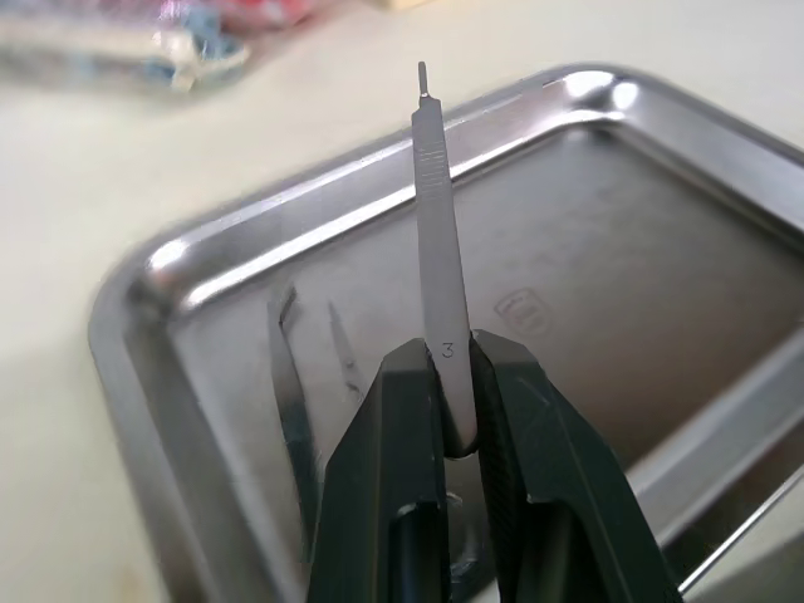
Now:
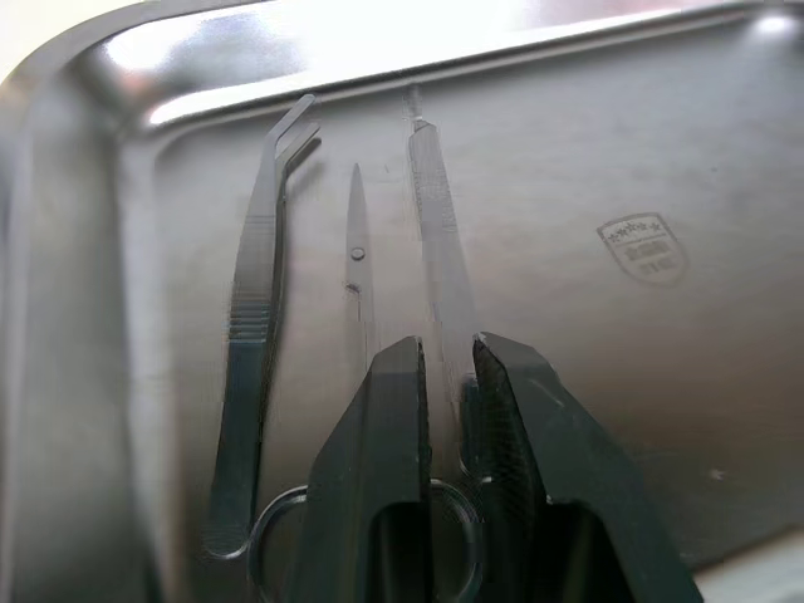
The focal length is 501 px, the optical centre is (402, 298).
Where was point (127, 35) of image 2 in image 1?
[161, 250]
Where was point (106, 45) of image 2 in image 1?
[148, 261]
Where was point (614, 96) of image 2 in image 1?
[487, 210]
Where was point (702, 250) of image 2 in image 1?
[561, 304]
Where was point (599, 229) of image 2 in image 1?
[495, 307]
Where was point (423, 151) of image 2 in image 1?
[372, 279]
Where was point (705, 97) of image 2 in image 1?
[544, 199]
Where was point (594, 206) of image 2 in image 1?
[490, 291]
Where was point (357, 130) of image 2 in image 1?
[324, 274]
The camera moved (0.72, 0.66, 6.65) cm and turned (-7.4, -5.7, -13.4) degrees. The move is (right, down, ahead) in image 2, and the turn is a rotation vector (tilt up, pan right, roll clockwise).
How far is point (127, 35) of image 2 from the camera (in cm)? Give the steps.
Match in image 1: (161, 250)
Lens distortion: small
With the camera's turn undone = (161, 250) rotated by (7.4, 5.7, 13.4) degrees = (238, 139)
Disparity in x = 238 - 127 = 111 px
Pixels from centre = 238 - 402 = -164 px
Depth = (focal length · move right - pixels from centre · move ahead) / disparity = (501 · 0.72 - (-164) · 6.65) / 111 = (360.72 - (-1090.6)) / 111 = 1451.32 / 111 = 13.1 cm
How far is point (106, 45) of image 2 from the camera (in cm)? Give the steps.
Match in image 1: (148, 261)
Lens distortion: small
With the camera's turn undone = (148, 261) rotated by (7.4, 5.7, 13.4) degrees = (224, 147)
Disparity in x = 224 - 106 = 118 px
Pixels from centre = 224 - 402 = -178 px
Depth = (focal length · move right - pixels from centre · move ahead) / disparity = (501 · 0.72 - (-178) · 6.65) / 118 = (360.72 - (-1183.7)) / 118 = 1544.42 / 118 = 13.1 cm
